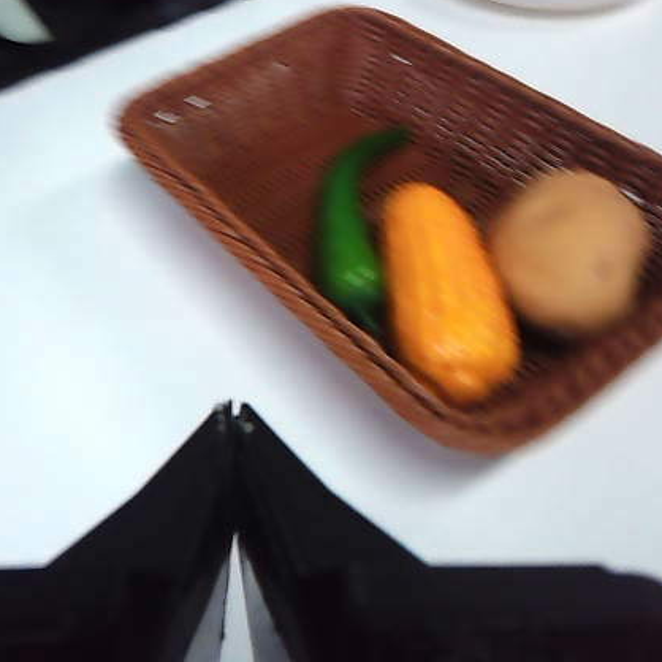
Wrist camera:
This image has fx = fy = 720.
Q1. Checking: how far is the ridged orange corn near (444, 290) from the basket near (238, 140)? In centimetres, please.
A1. The vector from the ridged orange corn near (444, 290) to the basket near (238, 140) has a length of 19.4 centimetres.

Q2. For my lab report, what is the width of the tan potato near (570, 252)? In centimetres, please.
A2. The breadth of the tan potato near (570, 252) is about 6.2 centimetres.

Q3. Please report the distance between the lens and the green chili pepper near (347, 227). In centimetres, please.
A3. The camera is separated from the green chili pepper near (347, 227) by 36.0 centimetres.

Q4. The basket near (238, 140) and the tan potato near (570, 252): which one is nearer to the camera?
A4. For the basket near (238, 140) versus the tan potato near (570, 252), closer to the camera is the tan potato.

